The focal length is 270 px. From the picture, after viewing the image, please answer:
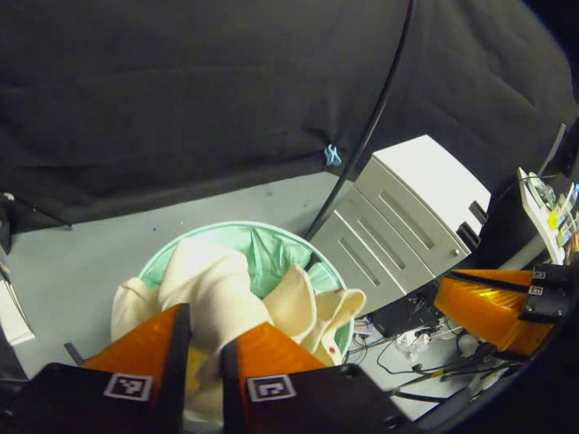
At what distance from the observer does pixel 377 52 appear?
66.6 centimetres

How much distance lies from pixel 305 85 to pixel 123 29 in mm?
550

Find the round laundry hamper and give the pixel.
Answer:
[258, 233]

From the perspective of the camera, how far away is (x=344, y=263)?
809mm

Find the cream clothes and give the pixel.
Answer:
(217, 285)

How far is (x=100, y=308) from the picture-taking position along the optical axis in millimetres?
658

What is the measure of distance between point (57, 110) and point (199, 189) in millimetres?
625

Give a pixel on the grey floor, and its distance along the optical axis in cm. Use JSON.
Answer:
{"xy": [77, 269], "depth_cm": 69.0}

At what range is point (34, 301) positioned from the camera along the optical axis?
54.3 cm

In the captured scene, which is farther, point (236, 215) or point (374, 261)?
point (236, 215)

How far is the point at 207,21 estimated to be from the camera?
44.2 centimetres

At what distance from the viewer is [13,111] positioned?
322 millimetres

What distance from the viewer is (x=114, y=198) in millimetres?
797

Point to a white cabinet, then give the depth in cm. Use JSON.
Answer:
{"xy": [406, 220], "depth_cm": 58.7}

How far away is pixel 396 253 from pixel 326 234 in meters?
0.257

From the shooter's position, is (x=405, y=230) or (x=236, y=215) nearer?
(x=405, y=230)

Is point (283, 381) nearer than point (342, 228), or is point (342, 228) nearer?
point (283, 381)

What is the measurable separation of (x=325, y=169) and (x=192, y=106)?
71.9 cm

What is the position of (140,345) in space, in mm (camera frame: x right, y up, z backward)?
(-59, -68, -90)

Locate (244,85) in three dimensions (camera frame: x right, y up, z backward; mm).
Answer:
(-106, 421, -653)

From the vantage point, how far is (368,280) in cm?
74.7
